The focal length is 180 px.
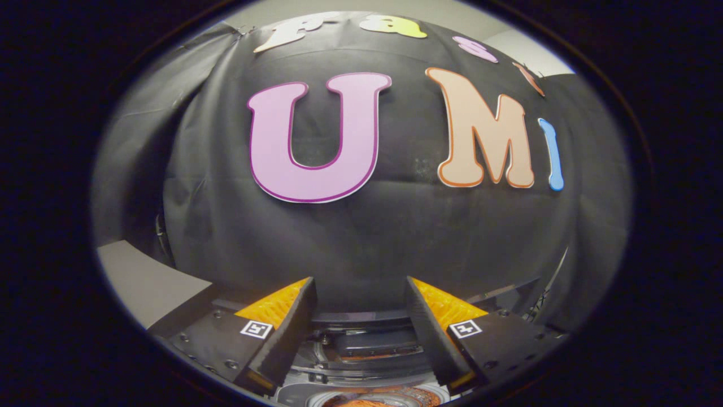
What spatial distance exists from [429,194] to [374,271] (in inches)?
8.08

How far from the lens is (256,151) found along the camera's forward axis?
321 millimetres

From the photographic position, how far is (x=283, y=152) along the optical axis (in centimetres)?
31.8

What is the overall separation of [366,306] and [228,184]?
455 millimetres

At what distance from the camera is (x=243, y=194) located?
0.342 meters

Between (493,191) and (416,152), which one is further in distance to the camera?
(493,191)

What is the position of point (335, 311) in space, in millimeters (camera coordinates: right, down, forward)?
(-74, 278, 380)

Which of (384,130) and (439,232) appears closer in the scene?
(384,130)

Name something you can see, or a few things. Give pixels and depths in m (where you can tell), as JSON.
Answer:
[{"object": "black cloth wall", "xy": [361, 226], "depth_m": 0.341}, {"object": "washing machine", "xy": [370, 345]}]

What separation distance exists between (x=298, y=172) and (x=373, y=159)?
0.141m

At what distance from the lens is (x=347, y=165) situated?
31.0 cm

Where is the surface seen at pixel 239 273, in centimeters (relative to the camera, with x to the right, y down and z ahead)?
(-32.9, 18.6, 37.3)

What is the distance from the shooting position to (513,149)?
302mm

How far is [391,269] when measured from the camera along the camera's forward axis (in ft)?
1.179

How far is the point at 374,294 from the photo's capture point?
371 millimetres

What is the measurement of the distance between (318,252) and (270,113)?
34.9cm

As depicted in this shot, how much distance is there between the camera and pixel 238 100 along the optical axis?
28.9 centimetres
